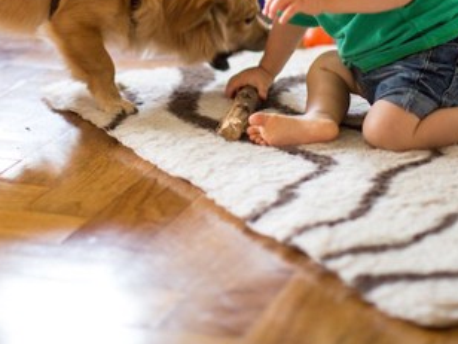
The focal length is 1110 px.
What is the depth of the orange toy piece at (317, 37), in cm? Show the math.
Opposite edges: (300, 43), (333, 40)
True span ≈ 7.4 cm
Span in pixels = √((333 - 300)² + (43 - 40)²) = 33 px
Depth = focal length · true span / span in pixels = 1110 · 7.4 / 33 = 248.9 cm
